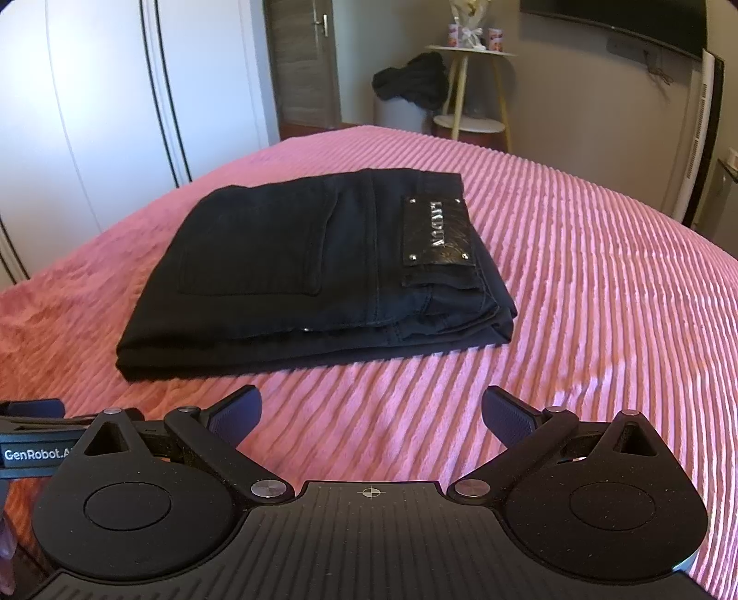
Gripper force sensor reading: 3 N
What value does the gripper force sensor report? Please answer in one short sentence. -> The gripper force sensor reports 3 N.
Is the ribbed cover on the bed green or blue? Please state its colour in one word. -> Pink
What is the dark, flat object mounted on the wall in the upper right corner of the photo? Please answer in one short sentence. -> It appears to be a flat-screen television.
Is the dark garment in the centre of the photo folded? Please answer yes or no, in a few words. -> Yes, it is folded.
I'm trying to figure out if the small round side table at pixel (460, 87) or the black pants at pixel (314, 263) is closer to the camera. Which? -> the black pants
